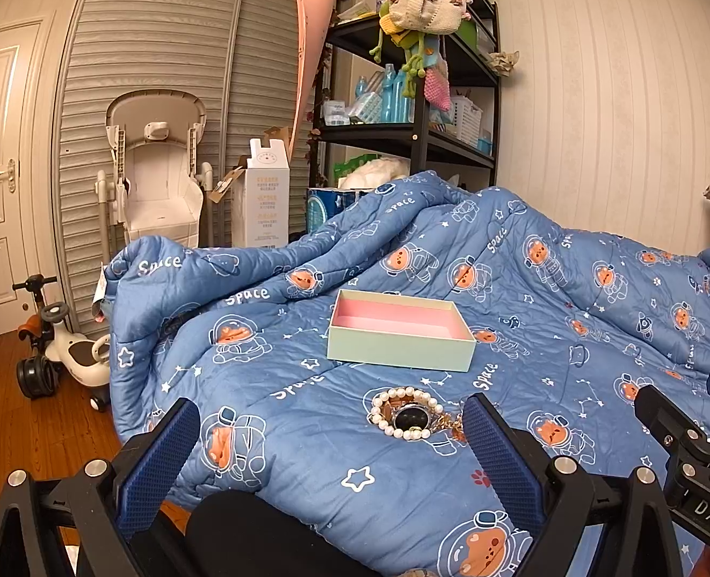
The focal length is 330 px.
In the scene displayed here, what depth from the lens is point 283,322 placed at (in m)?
0.51

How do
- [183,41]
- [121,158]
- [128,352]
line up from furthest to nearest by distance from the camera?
[183,41] → [121,158] → [128,352]

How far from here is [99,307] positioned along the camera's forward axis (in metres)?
0.44

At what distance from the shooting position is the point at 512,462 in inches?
2.87

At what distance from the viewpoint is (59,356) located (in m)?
0.96

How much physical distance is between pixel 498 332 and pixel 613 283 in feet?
1.15

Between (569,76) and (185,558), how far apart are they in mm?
1965

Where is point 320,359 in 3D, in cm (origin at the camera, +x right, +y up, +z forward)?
(-4.5, -9.4, 42.6)

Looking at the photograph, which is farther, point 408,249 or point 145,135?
point 145,135

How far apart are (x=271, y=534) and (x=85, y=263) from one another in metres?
1.50

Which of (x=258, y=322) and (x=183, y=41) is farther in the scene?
(x=183, y=41)

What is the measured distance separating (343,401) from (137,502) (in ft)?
1.00

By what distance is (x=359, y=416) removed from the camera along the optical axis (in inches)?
12.92

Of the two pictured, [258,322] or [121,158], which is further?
[121,158]

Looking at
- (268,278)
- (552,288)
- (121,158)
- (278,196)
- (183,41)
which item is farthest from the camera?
(183,41)

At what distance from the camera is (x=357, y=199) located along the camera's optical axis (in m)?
0.88

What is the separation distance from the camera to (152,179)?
1.24m

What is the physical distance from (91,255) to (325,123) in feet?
3.87

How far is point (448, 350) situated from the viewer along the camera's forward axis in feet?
1.38

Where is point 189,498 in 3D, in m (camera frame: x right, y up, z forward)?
(-0.204, -0.263, 0.312)

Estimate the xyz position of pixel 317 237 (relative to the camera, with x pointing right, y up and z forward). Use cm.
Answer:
(-8.2, 11.2, 71.7)

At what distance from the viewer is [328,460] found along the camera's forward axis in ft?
0.86

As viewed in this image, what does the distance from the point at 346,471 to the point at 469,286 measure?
1.637 ft
